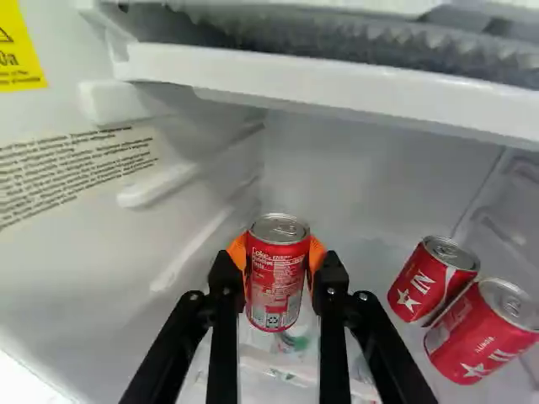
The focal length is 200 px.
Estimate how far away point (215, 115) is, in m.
0.202
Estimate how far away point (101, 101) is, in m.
0.097
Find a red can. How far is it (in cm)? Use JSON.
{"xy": [276, 273], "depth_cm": 17.0}
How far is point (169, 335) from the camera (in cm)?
10.0
